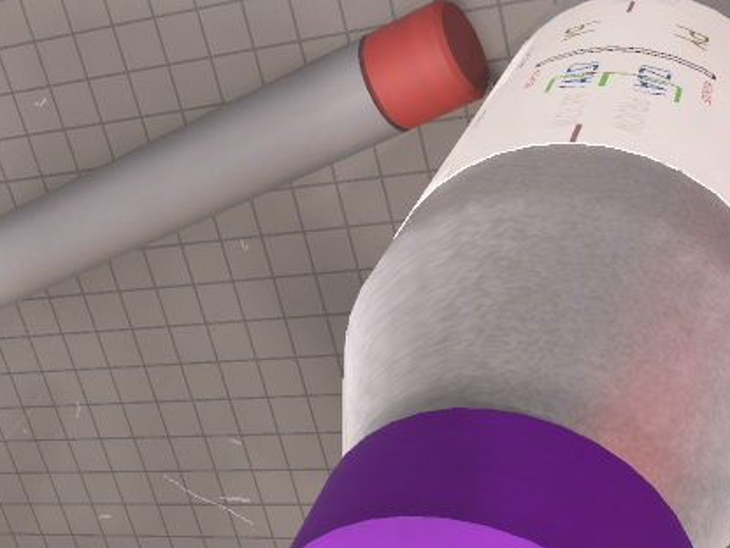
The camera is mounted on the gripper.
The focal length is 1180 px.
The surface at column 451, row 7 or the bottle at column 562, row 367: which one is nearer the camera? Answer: The bottle at column 562, row 367
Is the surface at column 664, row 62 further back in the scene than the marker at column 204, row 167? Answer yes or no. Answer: No
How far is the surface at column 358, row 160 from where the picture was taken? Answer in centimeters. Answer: Roughly 21 centimeters
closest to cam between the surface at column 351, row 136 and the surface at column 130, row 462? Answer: The surface at column 351, row 136
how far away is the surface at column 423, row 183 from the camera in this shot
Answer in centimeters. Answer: Roughly 21 centimeters
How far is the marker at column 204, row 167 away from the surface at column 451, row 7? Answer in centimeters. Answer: Roughly 5 centimeters
